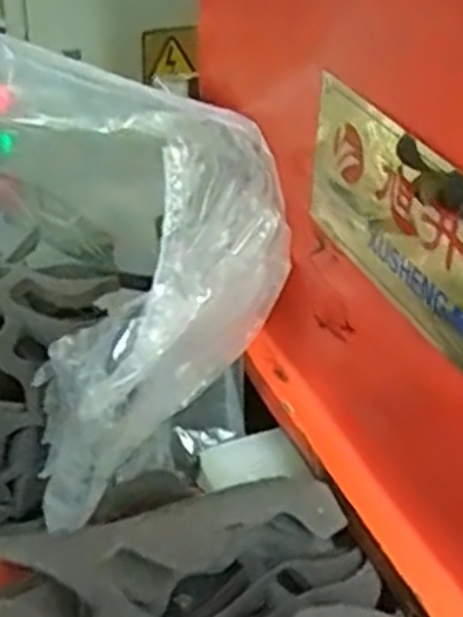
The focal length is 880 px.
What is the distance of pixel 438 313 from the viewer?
61.8 cm

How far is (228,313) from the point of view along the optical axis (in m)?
0.574

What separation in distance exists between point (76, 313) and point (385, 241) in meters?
0.264

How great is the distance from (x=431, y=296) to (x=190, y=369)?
6.88 inches

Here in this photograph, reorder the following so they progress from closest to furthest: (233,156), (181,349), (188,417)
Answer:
1. (181,349)
2. (233,156)
3. (188,417)

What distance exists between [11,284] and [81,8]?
0.589 metres

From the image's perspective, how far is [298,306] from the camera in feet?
2.096

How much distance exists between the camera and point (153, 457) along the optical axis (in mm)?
671

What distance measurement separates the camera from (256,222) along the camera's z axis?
619 mm

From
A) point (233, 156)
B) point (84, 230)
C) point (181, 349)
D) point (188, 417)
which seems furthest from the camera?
point (84, 230)

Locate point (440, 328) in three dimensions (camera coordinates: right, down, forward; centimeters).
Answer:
(14.8, 1.4, 62.4)

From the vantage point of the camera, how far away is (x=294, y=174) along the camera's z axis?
0.646m

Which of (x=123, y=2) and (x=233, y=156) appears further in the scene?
(x=123, y=2)

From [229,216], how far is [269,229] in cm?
3.5

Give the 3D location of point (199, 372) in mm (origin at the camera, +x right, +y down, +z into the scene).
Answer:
(-22, 43, 597)

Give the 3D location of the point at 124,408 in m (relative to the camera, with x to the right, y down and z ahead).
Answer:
(-0.068, 0.063, 0.566)

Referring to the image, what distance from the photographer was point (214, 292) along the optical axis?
0.556 m

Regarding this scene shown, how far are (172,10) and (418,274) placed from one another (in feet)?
2.367

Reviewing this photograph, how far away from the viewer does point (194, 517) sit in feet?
1.716

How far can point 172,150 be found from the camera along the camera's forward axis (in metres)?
0.595

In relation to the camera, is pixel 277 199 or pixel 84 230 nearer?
pixel 277 199

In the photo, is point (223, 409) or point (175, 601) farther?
point (223, 409)
